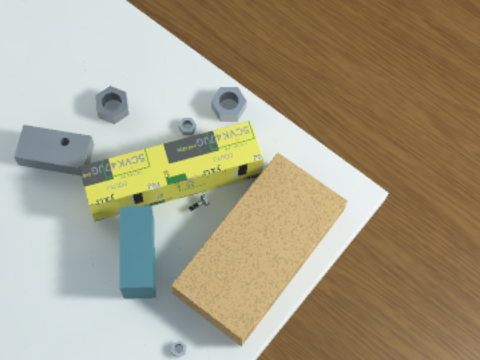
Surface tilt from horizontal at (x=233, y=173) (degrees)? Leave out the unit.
89
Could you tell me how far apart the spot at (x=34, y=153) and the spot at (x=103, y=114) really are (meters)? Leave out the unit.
0.098
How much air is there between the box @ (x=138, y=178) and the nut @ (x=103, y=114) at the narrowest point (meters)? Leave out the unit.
0.066
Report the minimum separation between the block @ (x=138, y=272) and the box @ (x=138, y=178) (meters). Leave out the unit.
0.009
